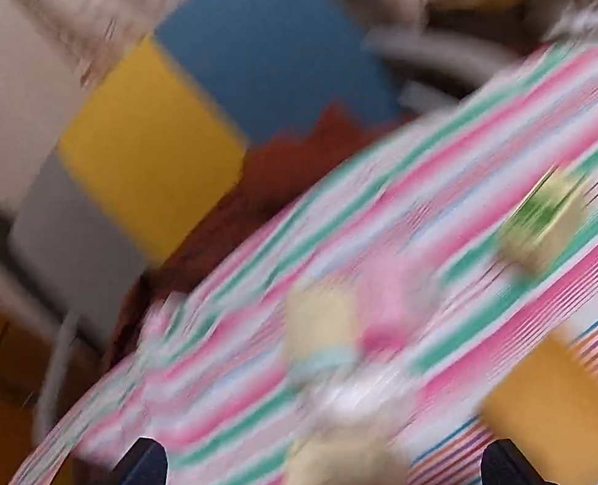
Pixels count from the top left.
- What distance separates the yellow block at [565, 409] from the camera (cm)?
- about 11.9 centimetres
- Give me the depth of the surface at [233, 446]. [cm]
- about 25.9 centimetres
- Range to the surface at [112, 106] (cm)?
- about 82.6 centimetres
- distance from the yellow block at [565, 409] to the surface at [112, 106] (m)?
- about 1.004 metres
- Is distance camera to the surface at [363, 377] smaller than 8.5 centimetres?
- no
